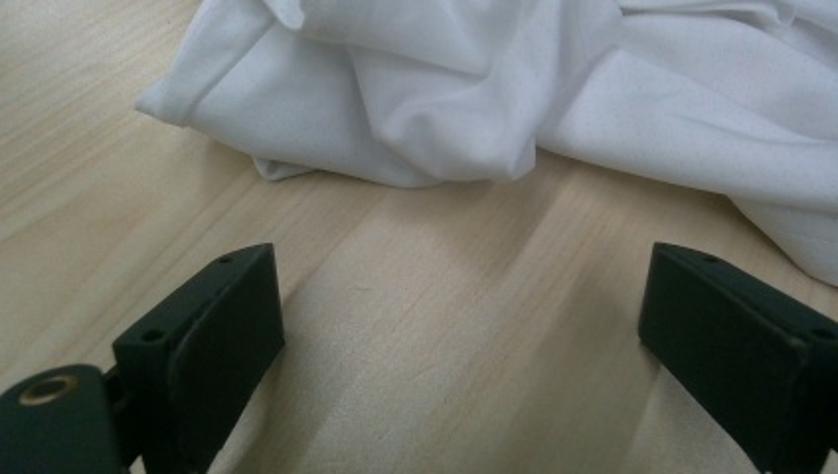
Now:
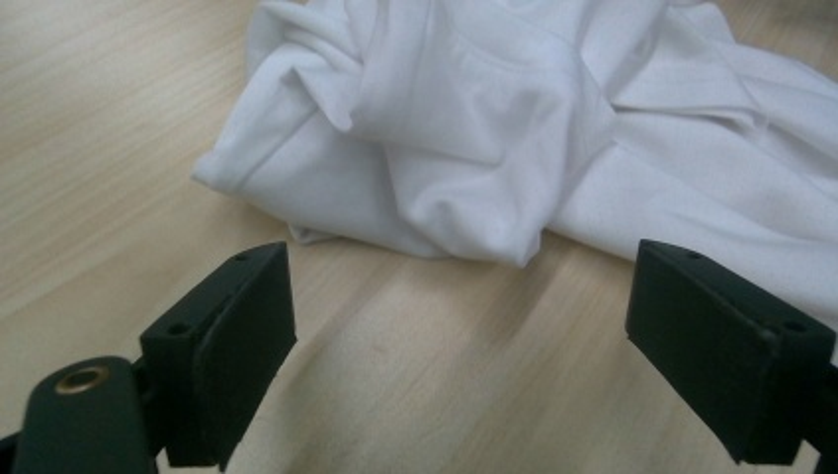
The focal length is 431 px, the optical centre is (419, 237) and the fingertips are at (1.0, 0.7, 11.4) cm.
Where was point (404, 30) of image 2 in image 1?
out of view
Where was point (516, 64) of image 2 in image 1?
out of view
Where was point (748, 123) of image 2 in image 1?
[771, 16]
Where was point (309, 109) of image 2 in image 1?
[264, 21]
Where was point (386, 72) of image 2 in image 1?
out of view
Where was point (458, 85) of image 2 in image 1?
out of view
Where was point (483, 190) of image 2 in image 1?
[467, 103]
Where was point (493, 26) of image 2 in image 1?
out of view
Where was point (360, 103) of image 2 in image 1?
out of view
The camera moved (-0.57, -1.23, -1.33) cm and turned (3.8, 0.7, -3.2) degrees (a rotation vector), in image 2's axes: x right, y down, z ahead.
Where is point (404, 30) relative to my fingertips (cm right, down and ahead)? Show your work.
Same point in image 1: out of view, so can't triangulate
Depth by eye ~ 10.3 cm
Right of the camera = (x - centre x) * depth / focal length = (404 - 419) * 10.3 / 431 = -0.4 cm
Down from the camera = (y - centre y) * depth / focal length = (30 - 237) * 10.3 / 431 = -4.9 cm
Offset = (right, down, depth) - fingertips = (-0.4, -4.9, 10.3) - (1.0, 0.7, 11.4) = (-1.4, -5.6, -1.1) cm
Between the fingers? no
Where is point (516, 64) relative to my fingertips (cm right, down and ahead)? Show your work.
Same point in image 1: out of view, so can't triangulate
Depth by eye ~ 12.1 cm
Right of the camera = (x - centre x) * depth / focal length = (516 - 419) * 12.1 / 431 = 2.7 cm
Down from the camera = (y - centre y) * depth / focal length = (64 - 237) * 12.1 / 431 = -4.9 cm
Offset = (right, down, depth) - fingertips = (2.7, -4.9, 12.1) - (1.0, 0.7, 11.4) = (1.7, -5.6, 0.7) cm
Between the fingers? no
